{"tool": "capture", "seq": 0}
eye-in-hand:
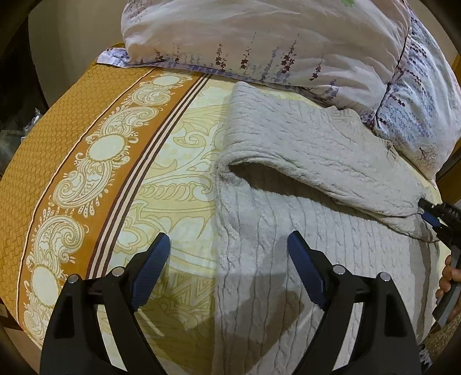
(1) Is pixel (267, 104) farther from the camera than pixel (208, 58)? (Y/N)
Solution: N.
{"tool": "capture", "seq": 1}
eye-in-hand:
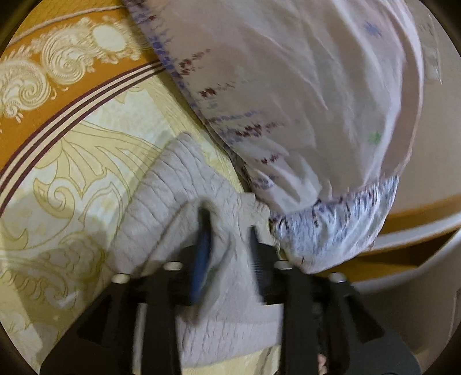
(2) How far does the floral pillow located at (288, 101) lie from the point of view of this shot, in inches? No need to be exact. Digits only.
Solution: 6
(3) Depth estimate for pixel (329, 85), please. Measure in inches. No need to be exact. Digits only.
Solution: 5
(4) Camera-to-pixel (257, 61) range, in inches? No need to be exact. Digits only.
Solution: 5
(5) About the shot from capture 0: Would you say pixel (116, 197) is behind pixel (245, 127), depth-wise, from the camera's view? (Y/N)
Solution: N.
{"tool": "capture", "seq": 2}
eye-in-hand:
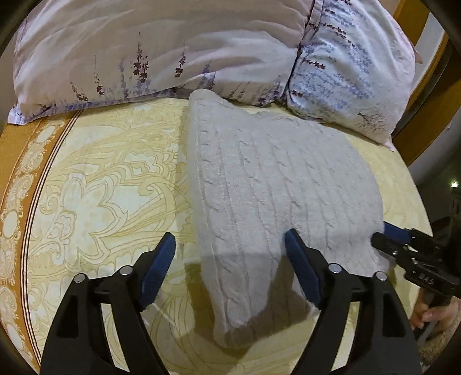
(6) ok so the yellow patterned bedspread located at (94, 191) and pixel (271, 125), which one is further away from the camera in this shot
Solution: pixel (271, 125)
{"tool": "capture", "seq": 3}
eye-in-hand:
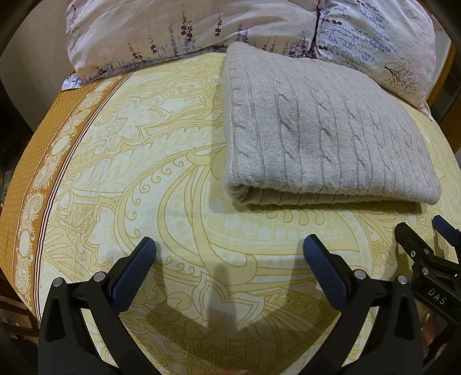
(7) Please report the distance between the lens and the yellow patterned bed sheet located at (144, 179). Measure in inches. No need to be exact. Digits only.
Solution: 5
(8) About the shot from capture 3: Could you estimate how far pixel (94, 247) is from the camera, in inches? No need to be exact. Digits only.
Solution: 4
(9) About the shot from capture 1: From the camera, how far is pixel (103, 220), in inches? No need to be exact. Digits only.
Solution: 4
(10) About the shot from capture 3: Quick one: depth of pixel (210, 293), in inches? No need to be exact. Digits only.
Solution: 4
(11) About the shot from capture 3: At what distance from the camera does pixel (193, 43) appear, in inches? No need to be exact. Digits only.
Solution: 9
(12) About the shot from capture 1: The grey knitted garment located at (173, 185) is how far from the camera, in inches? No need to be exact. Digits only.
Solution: 5
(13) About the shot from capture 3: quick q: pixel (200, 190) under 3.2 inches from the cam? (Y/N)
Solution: N.
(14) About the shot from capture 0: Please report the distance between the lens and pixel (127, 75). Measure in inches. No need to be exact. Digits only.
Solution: 9
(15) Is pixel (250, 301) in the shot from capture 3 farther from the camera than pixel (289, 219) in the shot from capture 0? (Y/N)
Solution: N.
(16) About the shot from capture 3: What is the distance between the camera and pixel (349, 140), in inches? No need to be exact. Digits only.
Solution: 4
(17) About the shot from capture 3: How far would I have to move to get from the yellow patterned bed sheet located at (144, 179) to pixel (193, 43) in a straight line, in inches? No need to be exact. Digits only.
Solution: 10
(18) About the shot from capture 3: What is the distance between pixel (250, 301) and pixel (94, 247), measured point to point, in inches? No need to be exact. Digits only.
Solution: 5
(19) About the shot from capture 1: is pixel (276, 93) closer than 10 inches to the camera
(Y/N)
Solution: Y.
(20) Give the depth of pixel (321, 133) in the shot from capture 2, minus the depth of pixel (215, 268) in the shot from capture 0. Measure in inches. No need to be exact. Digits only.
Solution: 4
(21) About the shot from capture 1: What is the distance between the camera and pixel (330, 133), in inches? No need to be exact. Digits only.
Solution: 7
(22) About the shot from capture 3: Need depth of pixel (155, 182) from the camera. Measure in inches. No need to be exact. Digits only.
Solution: 5
